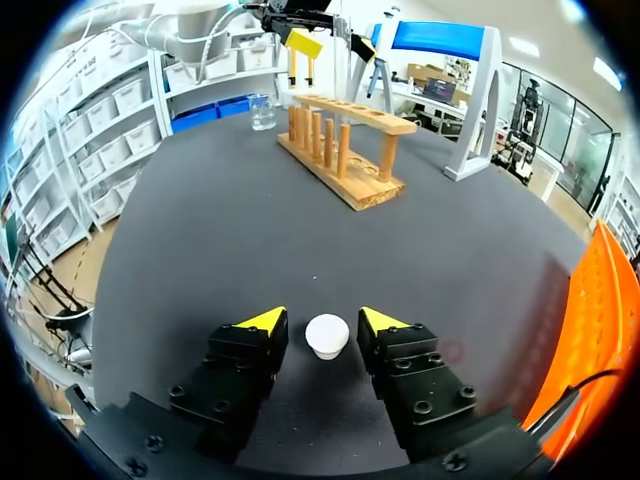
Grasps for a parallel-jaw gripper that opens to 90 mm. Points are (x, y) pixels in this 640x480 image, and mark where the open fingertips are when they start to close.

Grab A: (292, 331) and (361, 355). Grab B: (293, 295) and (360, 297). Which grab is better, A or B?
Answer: A

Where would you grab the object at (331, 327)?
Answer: [[289, 342], [363, 343]]

